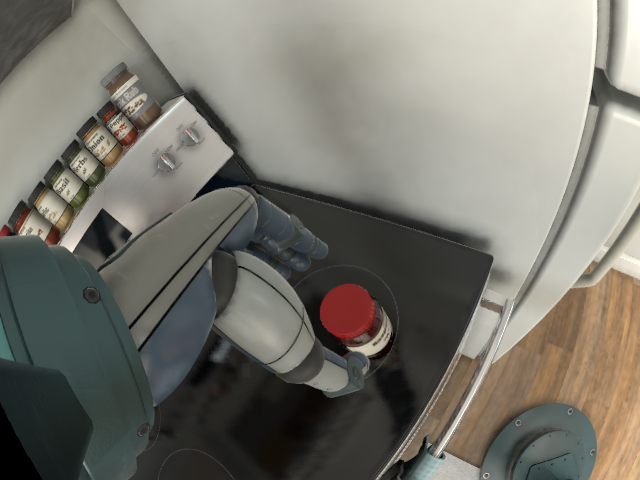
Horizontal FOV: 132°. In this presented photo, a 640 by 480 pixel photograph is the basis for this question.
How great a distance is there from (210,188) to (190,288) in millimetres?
565

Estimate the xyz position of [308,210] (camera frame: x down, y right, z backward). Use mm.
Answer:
(-57, -22, -534)

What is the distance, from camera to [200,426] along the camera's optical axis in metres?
0.357

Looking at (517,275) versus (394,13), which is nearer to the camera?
(394,13)

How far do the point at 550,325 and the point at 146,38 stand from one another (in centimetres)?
167.5

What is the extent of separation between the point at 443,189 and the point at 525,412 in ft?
3.492

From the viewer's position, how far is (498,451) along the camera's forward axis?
27.24 inches

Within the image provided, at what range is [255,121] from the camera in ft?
1.518

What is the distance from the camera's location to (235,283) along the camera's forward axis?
8.0 cm

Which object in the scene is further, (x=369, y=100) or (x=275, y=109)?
(x=275, y=109)

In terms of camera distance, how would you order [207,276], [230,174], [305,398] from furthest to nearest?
[230,174], [305,398], [207,276]

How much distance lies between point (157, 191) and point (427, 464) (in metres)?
0.632

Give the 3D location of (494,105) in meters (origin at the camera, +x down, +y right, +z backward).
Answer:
(-0.123, 0.160, -0.198)

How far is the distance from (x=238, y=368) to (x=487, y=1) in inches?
21.05

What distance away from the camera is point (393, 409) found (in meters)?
0.285

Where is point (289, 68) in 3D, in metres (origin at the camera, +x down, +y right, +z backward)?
(-0.220, -0.039, -0.307)

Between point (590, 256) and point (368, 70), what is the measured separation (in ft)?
1.180

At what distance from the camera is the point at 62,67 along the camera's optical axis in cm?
29.5

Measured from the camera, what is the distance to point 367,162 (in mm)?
391

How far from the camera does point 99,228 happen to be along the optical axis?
0.387m

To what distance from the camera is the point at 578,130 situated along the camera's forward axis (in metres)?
0.153

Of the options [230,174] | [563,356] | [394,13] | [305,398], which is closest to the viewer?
[394,13]

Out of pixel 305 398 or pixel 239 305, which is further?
pixel 305 398
